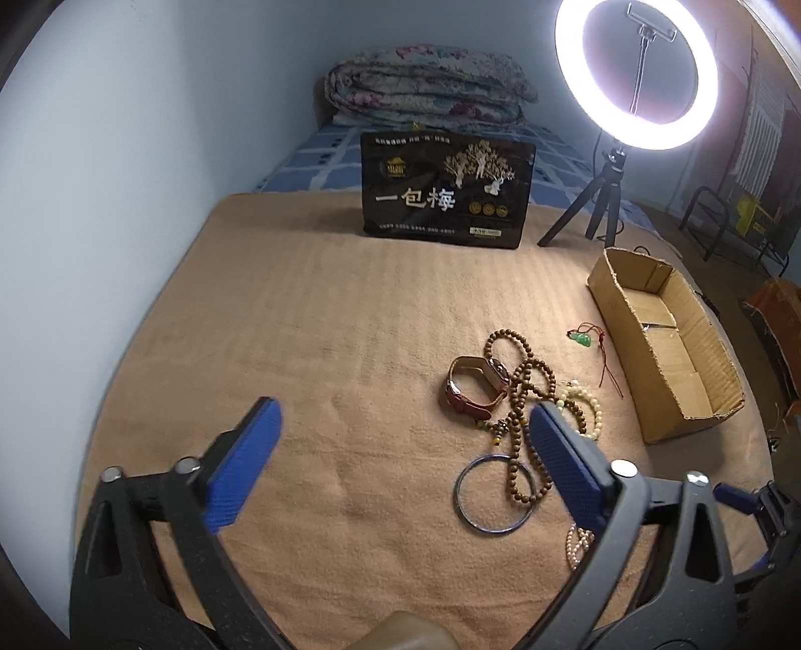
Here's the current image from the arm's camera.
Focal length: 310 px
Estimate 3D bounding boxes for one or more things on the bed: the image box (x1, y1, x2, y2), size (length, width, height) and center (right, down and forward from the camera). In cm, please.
1. brown wristwatch: [445, 356, 510, 420], [5.9, 5.8, 1.9], [7.0, 5.8, 27.8] cm

